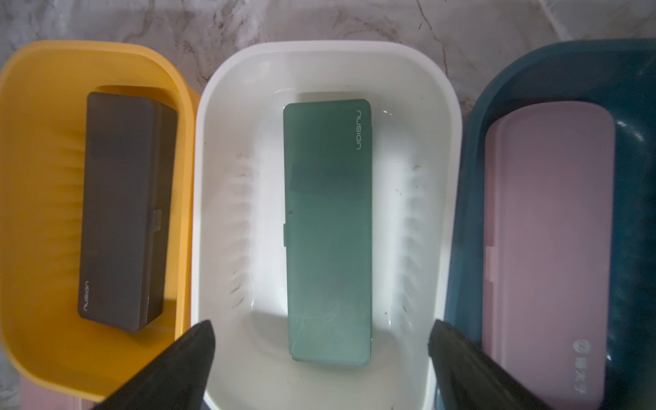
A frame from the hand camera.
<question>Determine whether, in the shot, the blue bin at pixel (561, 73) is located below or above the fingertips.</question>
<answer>above</answer>
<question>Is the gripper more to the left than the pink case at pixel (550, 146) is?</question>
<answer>yep</answer>
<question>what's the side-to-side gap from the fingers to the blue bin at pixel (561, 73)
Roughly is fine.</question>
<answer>right: 14 cm</answer>
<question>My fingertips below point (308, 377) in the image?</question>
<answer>nope</answer>
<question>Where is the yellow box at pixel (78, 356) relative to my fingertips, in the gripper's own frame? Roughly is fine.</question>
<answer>left: 20 cm / down: 10 cm / forward: 5 cm</answer>
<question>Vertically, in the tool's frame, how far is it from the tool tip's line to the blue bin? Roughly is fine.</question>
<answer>up: 9 cm</answer>
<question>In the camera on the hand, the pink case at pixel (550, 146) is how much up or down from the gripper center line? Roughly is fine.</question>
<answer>up: 5 cm</answer>
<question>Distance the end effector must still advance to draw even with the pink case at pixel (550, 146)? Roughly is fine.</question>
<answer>approximately 10 cm</answer>
